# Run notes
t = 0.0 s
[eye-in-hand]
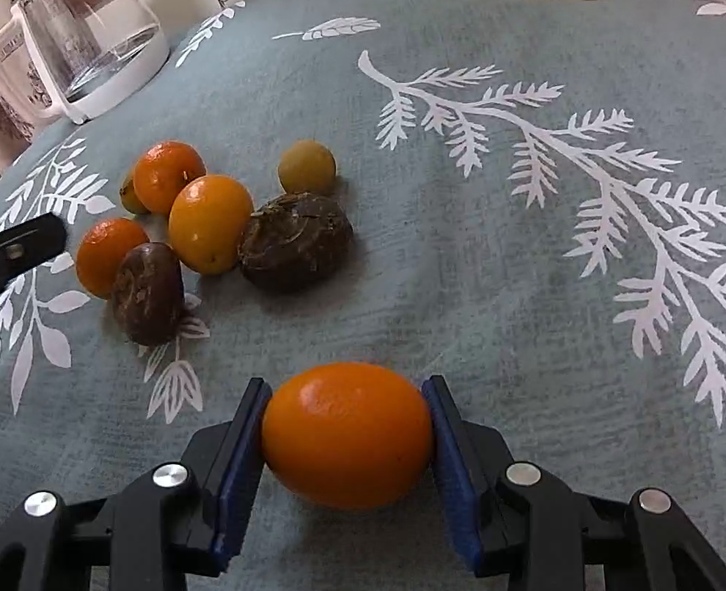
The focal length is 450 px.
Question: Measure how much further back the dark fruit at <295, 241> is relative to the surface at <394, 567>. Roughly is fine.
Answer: 54 millimetres

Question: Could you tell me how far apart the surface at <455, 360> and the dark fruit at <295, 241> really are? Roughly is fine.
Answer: 67 millimetres

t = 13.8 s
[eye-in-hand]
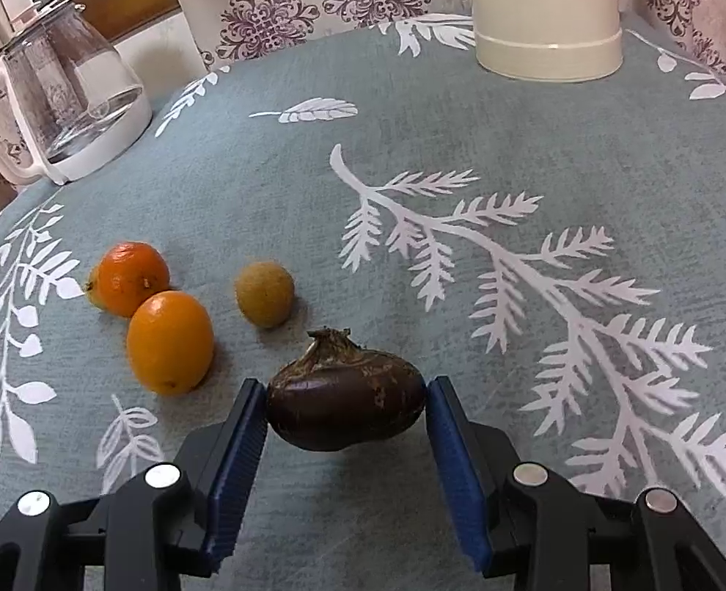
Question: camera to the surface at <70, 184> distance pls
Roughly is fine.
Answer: 412 millimetres

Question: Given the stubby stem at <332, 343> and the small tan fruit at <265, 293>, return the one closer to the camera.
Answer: the stubby stem

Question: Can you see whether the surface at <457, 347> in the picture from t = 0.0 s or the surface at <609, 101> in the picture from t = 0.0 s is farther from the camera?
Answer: the surface at <609, 101> in the picture from t = 0.0 s

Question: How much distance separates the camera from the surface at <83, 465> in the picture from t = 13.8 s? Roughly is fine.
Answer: 163 millimetres

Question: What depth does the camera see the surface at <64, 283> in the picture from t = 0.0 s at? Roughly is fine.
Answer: 228 millimetres

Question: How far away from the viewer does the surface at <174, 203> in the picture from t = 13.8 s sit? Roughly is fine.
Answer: 289 millimetres

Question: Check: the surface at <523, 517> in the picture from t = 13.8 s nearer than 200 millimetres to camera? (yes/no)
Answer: yes

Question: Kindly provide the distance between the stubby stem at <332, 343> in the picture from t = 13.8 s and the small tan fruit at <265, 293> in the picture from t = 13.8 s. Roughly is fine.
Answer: 72 millimetres

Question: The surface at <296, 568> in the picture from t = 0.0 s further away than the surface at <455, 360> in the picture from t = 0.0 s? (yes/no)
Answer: no

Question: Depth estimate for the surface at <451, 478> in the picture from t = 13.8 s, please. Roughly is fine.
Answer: 90 millimetres

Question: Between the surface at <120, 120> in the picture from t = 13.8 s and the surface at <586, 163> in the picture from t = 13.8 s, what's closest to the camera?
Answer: the surface at <586, 163> in the picture from t = 13.8 s

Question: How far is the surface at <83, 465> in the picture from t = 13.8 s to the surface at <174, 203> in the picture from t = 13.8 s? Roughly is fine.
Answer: 188 millimetres

